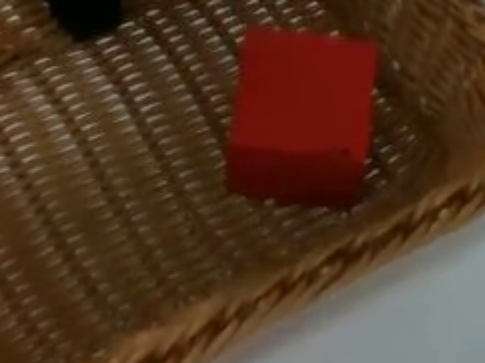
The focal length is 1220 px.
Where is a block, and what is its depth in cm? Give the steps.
Position in the image: (301, 103)
Opposite edges: (291, 200), (313, 35)
Span in pixels = sqrt((313 - 291)^2 + (200 - 35)^2) = 166 px
Actual span ≈ 7.0 cm
Depth = focal length * actual span / span in pixels = 1220 * 7.0 / 166 = 51.4 cm
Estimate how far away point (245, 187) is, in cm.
51.3
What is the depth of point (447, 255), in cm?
52.9
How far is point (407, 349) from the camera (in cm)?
50.5
